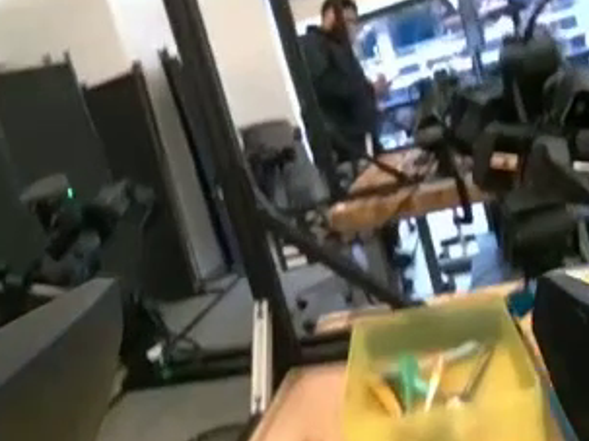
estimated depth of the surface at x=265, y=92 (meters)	3.9
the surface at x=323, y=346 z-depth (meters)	0.9
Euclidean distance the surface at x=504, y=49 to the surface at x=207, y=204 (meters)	4.2
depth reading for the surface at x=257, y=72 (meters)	3.9
